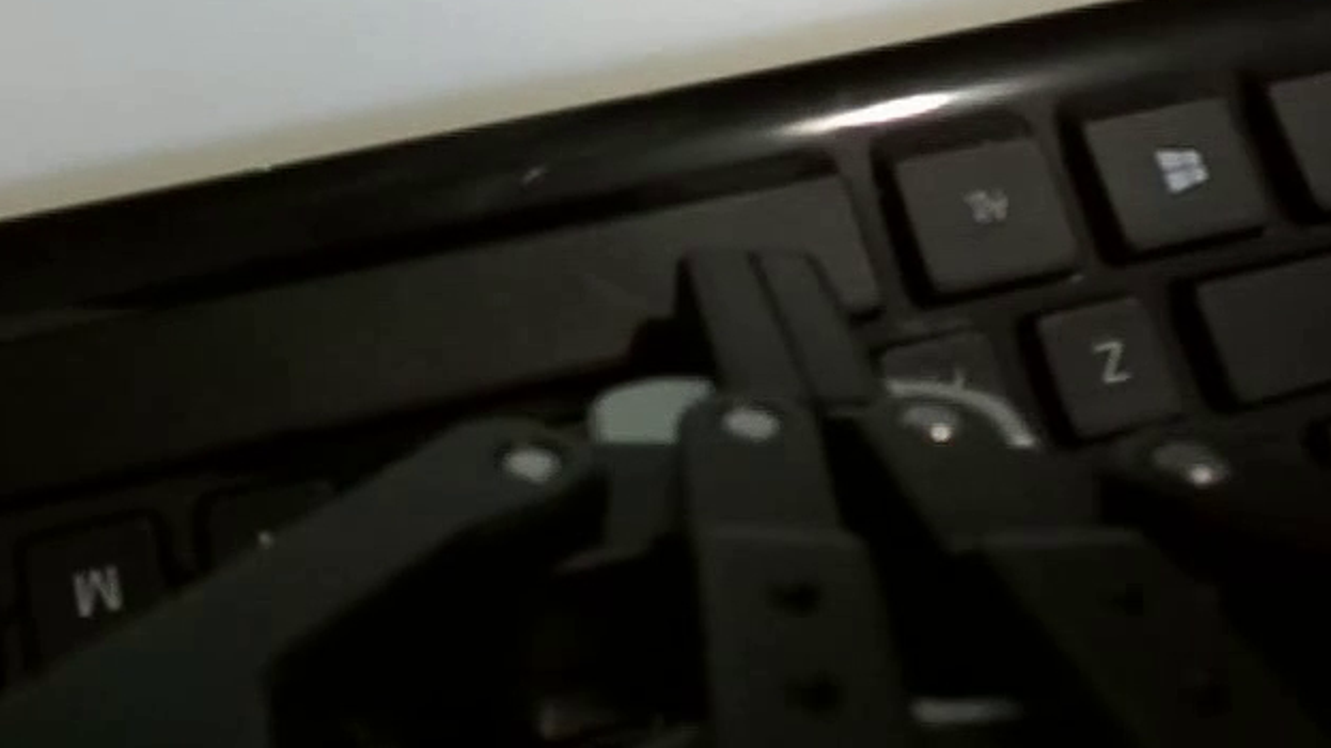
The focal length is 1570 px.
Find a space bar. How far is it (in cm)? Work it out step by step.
Position in the image: (95, 400)
Opposite edges: (355, 271), (385, 413)
Apparent span = √((385 - 355)² + (413 - 271)²) = 145 px
Physical span ≈ 1.6 cm
Depth = focal length · physical span / apparent span = 1570 · 1.6 / 145 = 17.3 cm
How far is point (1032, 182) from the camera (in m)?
0.182
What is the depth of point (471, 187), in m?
0.181
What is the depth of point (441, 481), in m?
0.117
